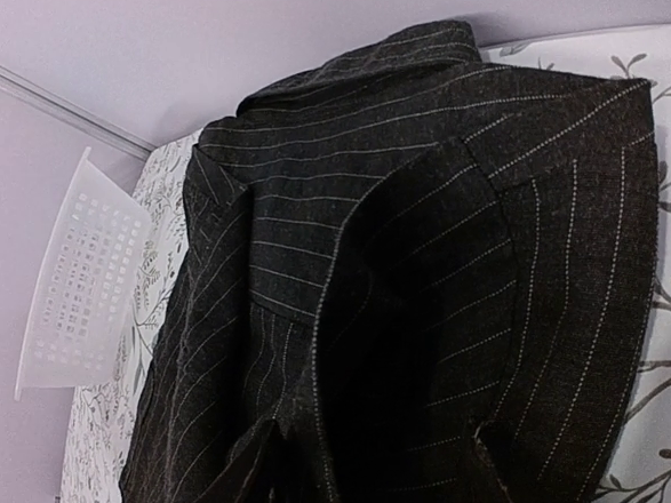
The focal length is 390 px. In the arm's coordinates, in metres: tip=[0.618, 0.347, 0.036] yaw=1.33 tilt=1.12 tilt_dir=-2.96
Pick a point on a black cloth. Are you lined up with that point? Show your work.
Black cloth: pixel (407, 316)
Spot straight below the gripper: (406, 435)
Offset right in the picture ~ 0.004 m
Offset up in the picture ~ 0.036 m
Picture right, in the arm's axes = (cos(yaw), sin(yaw)) = (cos(1.33), sin(1.33)) = (0.238, 0.971)
Picture up, in the arm's axes = (-sin(yaw), cos(yaw)) = (-0.971, 0.238)
Move = offset right * picture right + offset up * picture up = 0.004 * (0.238, 0.971) + 0.036 * (-0.971, 0.238) = (-0.034, 0.012) m
New position = tip + move = (0.618, 0.347) + (-0.034, 0.012) = (0.584, 0.359) m
Distance to move = sqrt((-0.034)**2 + 0.012**2) = 0.036 m
Lined up (within 0.02 m)? 0.036 >= 0.02, so no
